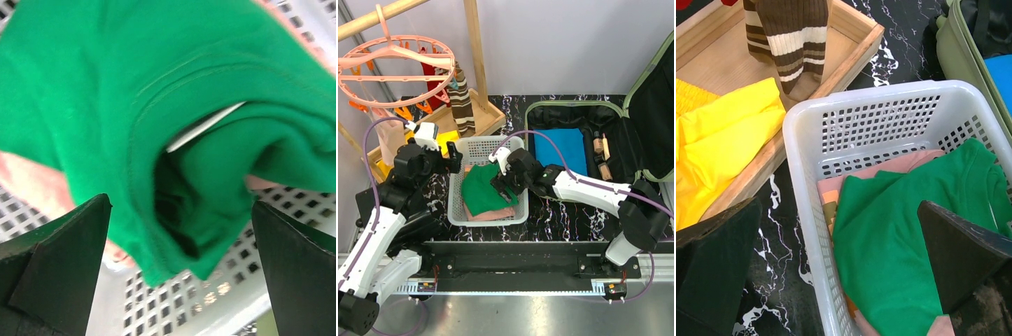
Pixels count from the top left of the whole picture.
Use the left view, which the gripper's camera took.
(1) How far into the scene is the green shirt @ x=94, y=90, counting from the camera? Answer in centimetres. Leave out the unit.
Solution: 15.6
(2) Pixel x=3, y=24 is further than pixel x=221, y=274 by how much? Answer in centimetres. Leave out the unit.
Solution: 3.3
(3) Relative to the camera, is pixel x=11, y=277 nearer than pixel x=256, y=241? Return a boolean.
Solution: true
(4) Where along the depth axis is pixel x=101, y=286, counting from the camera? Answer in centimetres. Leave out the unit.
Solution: 21.9
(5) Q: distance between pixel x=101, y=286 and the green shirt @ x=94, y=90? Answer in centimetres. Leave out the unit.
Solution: 15.2
